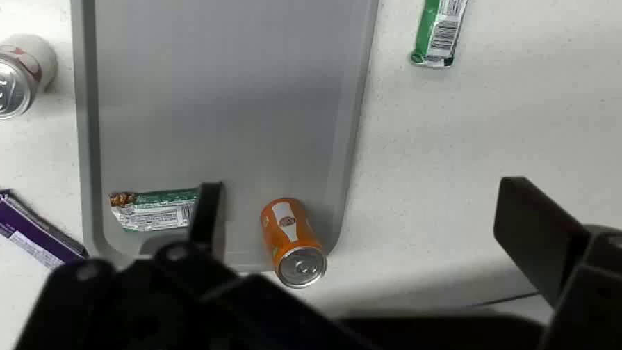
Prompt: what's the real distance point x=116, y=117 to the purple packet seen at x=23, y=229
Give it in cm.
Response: Around 16.1 cm, point to point.

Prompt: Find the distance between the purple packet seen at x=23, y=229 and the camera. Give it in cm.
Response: Roughly 53.3 cm.

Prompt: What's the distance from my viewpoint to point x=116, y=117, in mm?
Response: Its depth is about 523 mm.

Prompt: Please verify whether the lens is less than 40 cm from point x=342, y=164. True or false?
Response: False.

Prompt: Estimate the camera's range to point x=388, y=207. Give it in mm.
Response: Around 663 mm.

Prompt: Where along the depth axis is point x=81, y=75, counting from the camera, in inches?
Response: The camera is 18.9 in from point x=81, y=75.

